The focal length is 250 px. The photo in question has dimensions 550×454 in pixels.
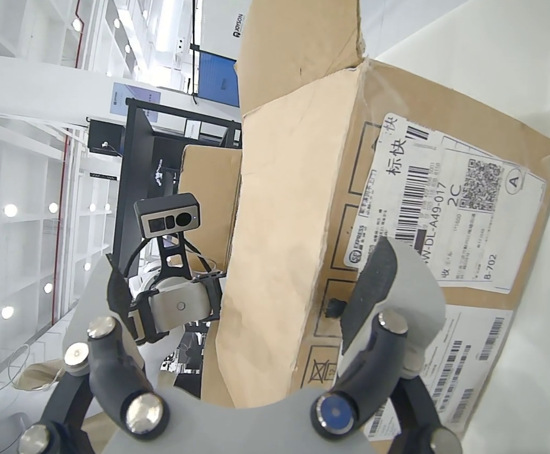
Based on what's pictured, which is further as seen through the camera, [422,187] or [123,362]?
[422,187]

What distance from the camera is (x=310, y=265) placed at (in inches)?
5.03

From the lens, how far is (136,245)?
951 mm

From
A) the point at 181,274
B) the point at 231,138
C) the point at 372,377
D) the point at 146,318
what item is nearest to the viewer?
the point at 372,377

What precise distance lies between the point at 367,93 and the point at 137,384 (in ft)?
0.463

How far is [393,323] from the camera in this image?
0.241 feet

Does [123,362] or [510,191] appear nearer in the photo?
[123,362]

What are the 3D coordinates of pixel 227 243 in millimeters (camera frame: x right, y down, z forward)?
(-81, 31, 422)

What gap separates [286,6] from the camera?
15.5 cm

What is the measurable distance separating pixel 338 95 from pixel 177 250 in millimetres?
246

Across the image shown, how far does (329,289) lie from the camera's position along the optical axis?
0.130 m

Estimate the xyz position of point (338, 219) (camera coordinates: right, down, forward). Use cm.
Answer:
(2.9, -0.3, 12.3)

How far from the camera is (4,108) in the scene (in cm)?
269.9

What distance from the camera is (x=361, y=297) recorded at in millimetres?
91

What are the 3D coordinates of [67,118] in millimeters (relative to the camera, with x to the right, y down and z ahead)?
(-2626, -1367, 2915)

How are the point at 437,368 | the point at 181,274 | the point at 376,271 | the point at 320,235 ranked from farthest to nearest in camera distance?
1. the point at 181,274
2. the point at 437,368
3. the point at 320,235
4. the point at 376,271

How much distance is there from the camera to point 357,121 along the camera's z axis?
0.118 metres

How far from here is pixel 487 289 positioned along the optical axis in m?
0.164

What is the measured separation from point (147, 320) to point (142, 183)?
874mm

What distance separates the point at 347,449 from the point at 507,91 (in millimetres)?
262

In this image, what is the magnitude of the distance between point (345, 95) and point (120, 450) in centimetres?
14.6

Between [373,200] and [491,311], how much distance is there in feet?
0.397
